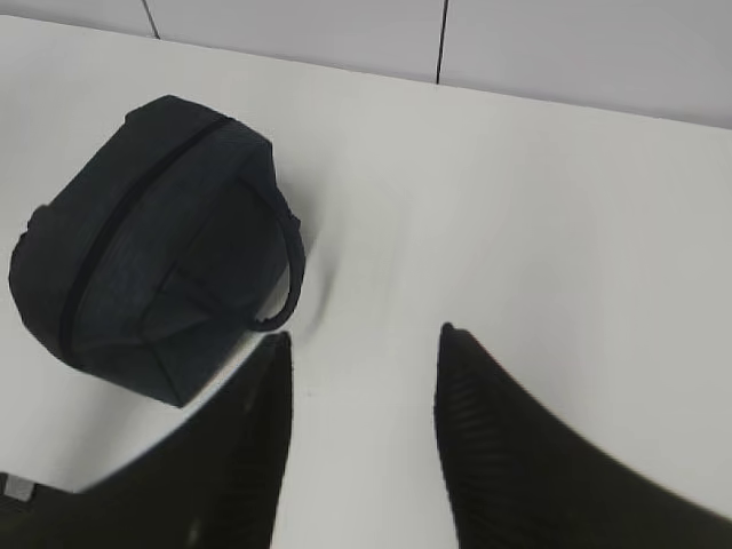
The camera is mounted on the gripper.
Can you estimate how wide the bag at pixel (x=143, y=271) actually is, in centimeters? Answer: 19.5cm
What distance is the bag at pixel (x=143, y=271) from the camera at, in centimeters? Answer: 35.2cm
